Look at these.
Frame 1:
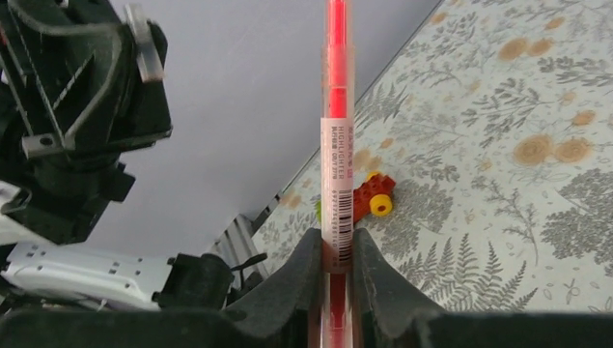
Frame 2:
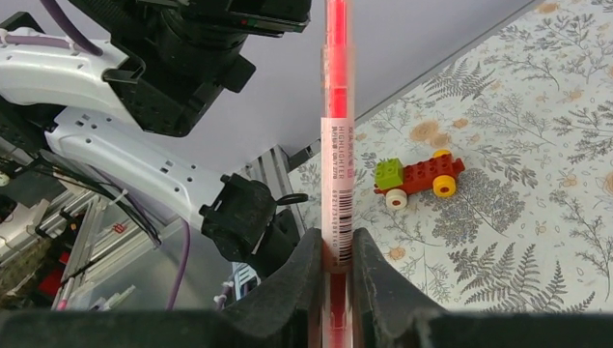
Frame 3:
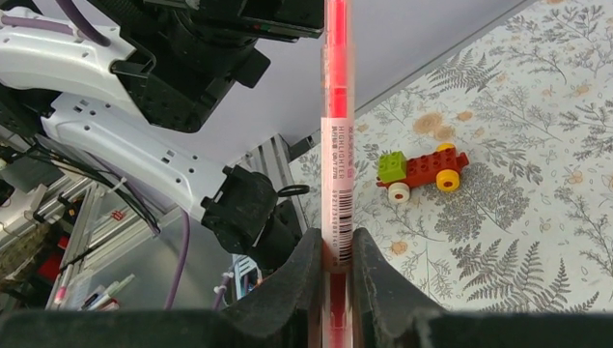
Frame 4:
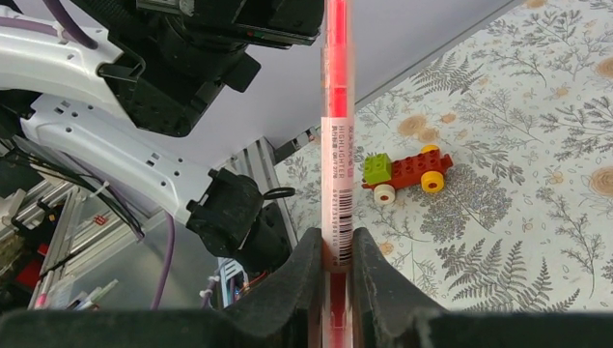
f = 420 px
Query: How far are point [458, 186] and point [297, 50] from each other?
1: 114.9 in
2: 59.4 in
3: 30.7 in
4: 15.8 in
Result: 4
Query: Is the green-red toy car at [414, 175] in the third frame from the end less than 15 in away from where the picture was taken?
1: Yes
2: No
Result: 2
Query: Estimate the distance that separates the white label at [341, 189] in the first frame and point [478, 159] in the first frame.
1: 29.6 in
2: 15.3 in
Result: 2
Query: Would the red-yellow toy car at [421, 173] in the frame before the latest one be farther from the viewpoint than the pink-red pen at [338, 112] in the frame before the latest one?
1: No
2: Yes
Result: 2
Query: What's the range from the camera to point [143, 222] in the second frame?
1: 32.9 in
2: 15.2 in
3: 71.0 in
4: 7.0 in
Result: 1
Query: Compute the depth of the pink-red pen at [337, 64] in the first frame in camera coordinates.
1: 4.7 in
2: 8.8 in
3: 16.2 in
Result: 1
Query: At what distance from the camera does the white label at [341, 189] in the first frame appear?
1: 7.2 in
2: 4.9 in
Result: 2
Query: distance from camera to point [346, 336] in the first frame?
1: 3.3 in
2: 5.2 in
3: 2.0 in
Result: 2
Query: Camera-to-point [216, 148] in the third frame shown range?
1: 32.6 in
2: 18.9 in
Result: 1
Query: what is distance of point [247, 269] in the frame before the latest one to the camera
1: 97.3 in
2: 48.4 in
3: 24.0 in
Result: 3
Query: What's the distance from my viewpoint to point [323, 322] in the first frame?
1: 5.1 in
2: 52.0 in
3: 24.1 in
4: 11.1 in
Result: 1
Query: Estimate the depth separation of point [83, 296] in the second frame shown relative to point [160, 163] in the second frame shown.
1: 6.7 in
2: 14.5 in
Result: 2
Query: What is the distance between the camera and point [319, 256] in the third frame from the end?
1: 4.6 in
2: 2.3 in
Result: 1
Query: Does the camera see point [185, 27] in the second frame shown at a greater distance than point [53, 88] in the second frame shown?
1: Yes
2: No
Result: 2
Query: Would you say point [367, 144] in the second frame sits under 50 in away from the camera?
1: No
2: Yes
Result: 2
